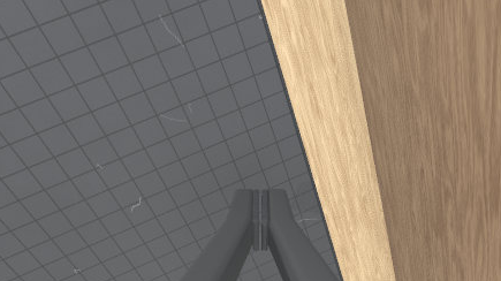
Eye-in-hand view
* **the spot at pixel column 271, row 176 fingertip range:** 15 millimetres
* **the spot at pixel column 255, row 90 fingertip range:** 42 millimetres
